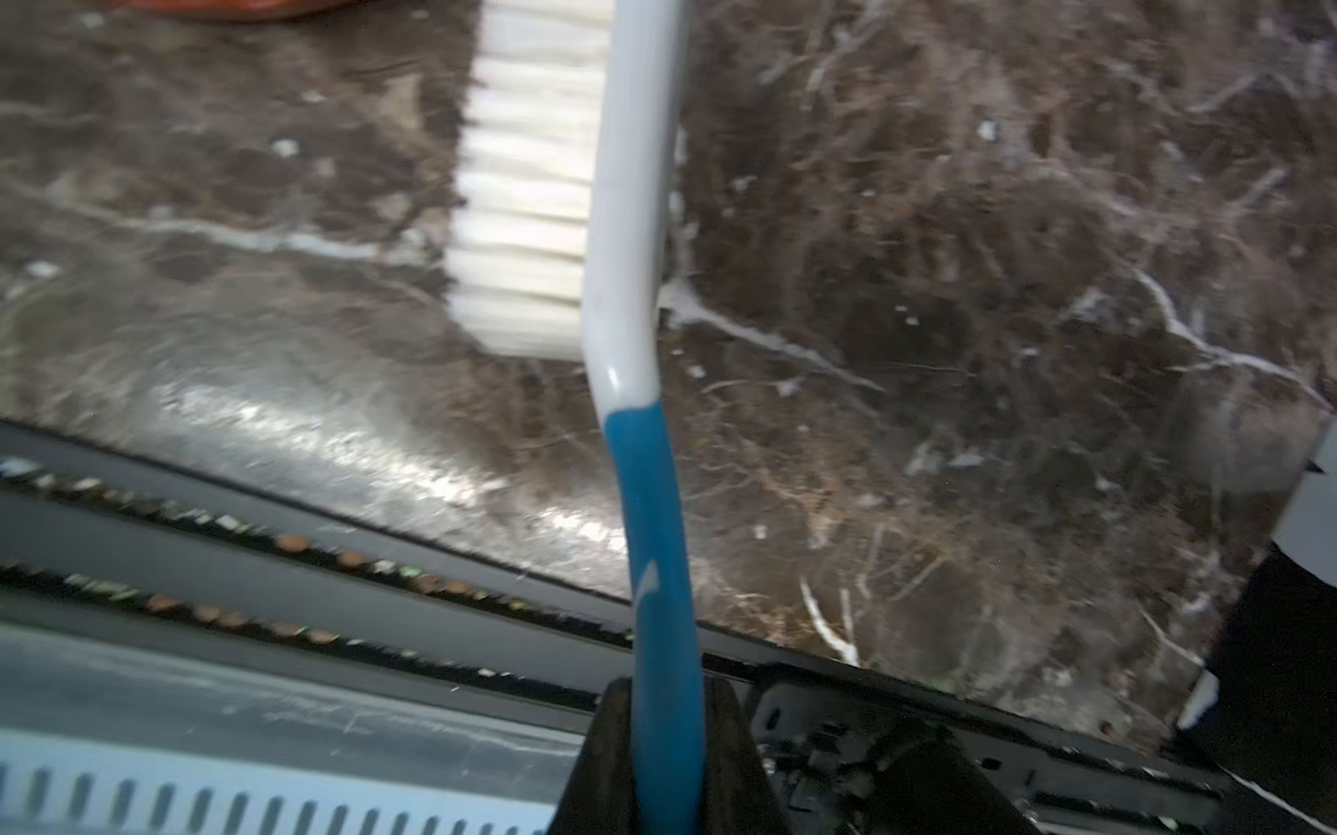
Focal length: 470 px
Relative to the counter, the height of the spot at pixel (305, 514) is 0.0 cm.
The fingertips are 9.5 cm off the counter.
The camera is 17.5 cm above the counter.
